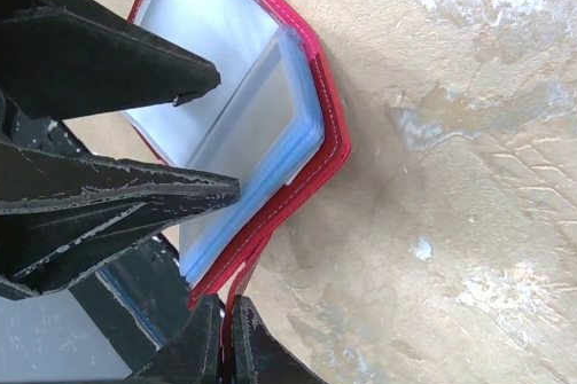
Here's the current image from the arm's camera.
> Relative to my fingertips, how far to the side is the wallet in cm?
0.3 left
